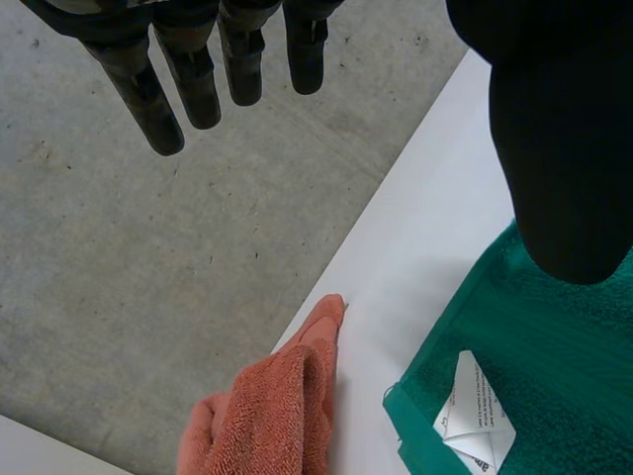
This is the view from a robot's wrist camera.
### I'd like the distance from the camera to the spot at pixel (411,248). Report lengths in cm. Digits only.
37.1

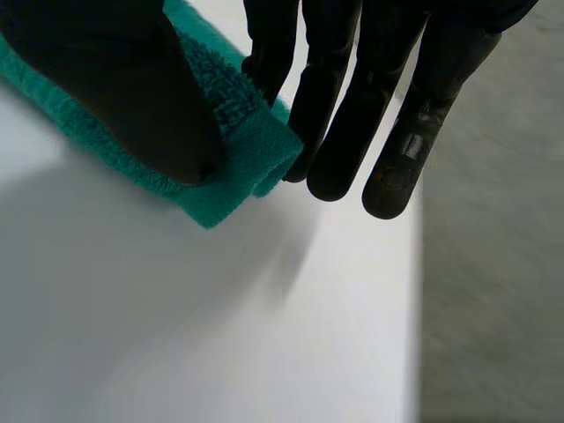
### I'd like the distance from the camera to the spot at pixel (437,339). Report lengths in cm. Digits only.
86.2

